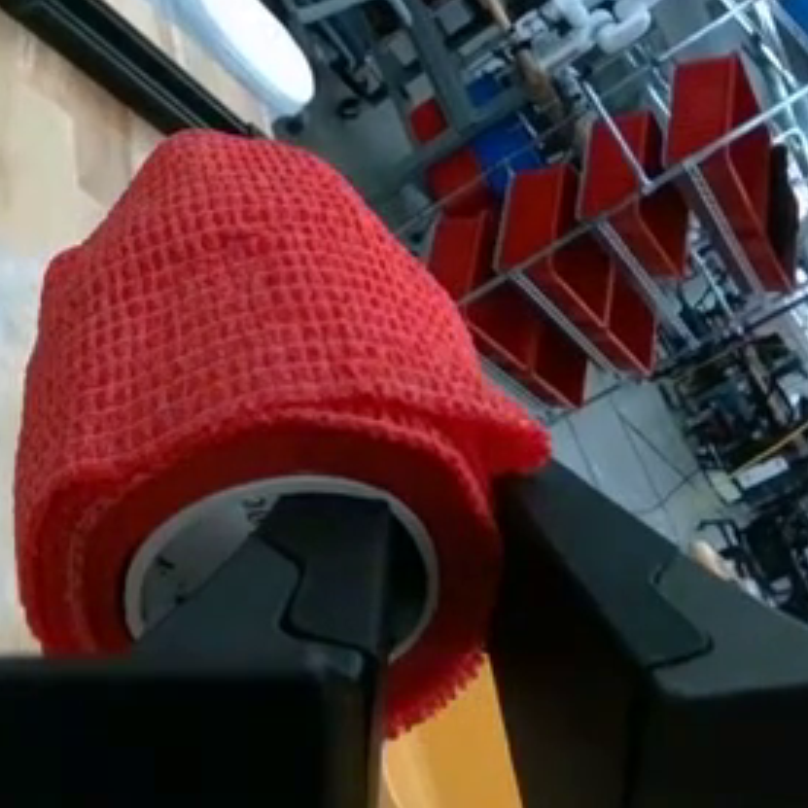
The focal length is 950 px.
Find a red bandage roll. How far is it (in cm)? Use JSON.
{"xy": [255, 354], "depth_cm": 8.5}
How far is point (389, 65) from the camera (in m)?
3.85
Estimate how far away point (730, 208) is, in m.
3.12
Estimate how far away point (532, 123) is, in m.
3.50
